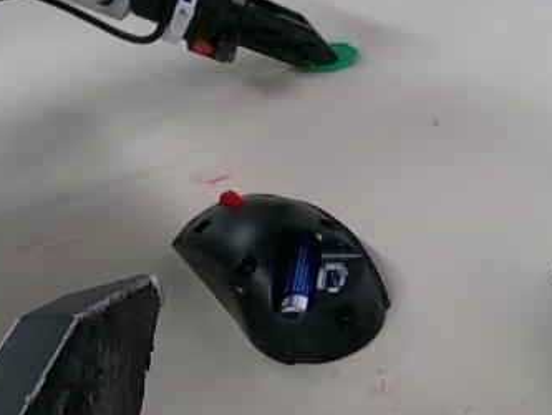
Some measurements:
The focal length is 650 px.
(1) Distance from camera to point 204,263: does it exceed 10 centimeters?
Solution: Yes.
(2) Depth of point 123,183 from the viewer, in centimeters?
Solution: Around 37.8 centimeters.
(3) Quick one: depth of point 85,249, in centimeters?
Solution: Around 33.2 centimeters.
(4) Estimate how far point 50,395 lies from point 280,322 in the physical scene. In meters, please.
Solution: Around 0.182 meters.
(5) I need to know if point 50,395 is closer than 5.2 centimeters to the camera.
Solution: No.
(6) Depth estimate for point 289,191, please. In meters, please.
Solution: Around 0.350 meters.
